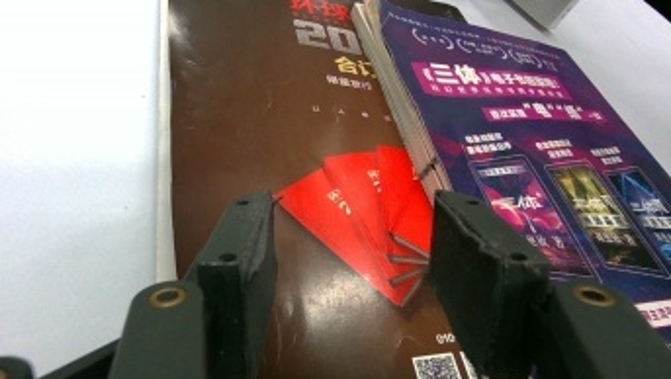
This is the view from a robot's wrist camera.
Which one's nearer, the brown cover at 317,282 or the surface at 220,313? the surface at 220,313
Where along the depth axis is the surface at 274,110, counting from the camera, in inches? 7.5 inches
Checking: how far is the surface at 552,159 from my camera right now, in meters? 0.228 meters
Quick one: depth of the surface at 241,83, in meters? 0.193 meters
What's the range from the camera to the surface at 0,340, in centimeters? 10.9 centimeters
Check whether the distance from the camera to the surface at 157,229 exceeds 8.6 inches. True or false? false
